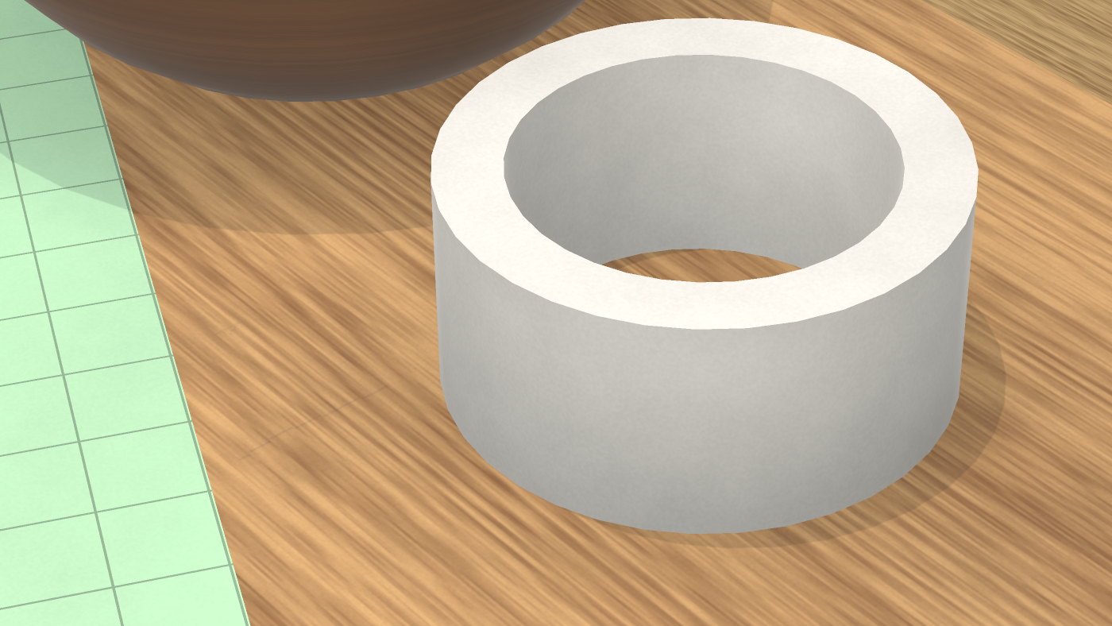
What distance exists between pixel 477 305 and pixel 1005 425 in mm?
108

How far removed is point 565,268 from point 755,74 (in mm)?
79

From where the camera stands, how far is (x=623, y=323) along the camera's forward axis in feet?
1.733

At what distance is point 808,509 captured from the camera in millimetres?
556

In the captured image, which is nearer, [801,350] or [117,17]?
[801,350]

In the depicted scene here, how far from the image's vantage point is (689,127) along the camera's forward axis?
60.7 cm

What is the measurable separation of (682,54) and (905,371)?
0.087 meters

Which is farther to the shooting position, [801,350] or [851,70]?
[851,70]

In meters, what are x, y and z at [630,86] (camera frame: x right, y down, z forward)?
(0.015, -0.045, 0.599)

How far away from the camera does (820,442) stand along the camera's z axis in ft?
1.794

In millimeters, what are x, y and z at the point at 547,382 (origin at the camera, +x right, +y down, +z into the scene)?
(-2, 13, 545)

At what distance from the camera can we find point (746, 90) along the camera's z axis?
1.970 ft

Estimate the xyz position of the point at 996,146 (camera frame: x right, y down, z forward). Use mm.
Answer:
(97, -36, 655)

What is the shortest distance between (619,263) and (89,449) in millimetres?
119

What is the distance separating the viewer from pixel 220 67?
2.056 ft

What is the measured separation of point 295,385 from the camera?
59.1cm

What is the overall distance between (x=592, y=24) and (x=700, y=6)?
26mm

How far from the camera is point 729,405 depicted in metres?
0.536

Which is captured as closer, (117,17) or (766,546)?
(766,546)

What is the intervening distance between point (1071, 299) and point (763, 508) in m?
0.097

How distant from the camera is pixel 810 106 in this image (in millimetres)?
595
